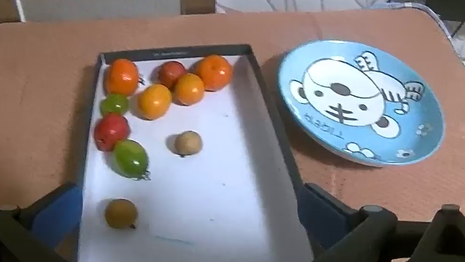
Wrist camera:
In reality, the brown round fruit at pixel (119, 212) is 1.1 inches wide.
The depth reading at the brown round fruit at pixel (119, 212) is 10.6 inches.
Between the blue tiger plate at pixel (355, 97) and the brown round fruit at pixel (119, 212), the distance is 11.8 inches.
